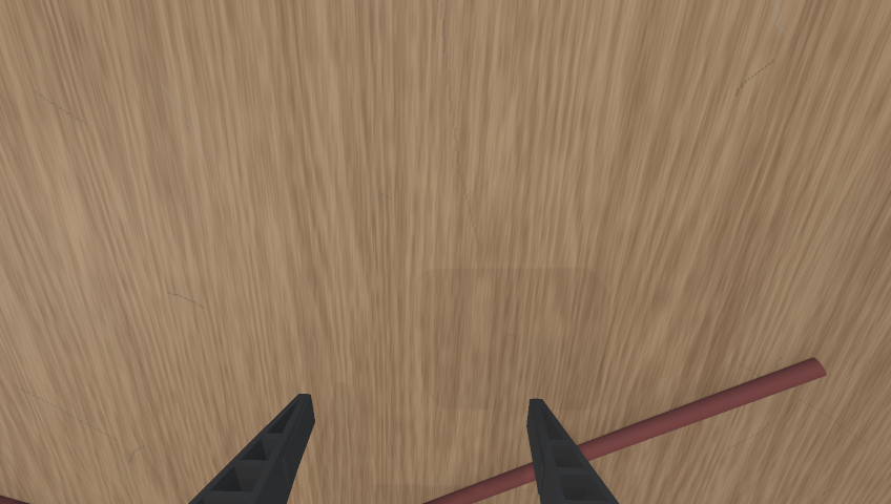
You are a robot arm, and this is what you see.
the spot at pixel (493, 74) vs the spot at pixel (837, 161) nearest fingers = the spot at pixel (493, 74)
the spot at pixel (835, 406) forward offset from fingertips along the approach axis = 2.6cm
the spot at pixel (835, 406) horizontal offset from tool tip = 15.1cm to the right
